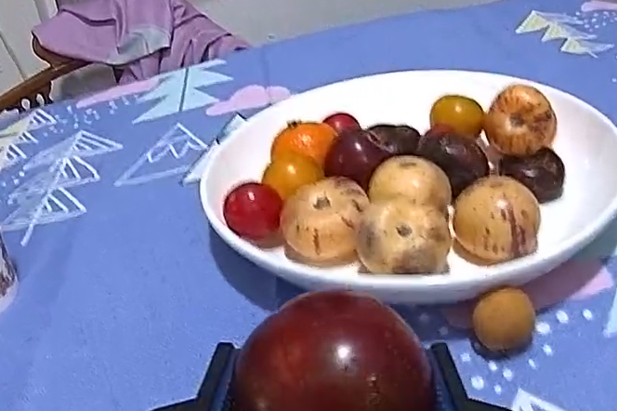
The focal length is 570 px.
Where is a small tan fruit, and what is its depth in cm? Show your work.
Position in the image: (502, 318)
Edge pixels: (470, 332), (536, 312)
Apparent span = sqrt((536 - 470)**2 + (332 - 312)**2) = 69 px
Actual span ~ 3.0 cm
Distance from the camera = focal length * actual span / apparent span = 570 * 3.0 / 69 = 24.8 cm
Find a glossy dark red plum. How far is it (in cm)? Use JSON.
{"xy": [330, 388], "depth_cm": 9.5}
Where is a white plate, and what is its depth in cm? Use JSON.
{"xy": [603, 173], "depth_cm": 30.8}
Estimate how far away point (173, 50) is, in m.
1.074
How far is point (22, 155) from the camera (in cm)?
51.4
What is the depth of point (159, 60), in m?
1.085
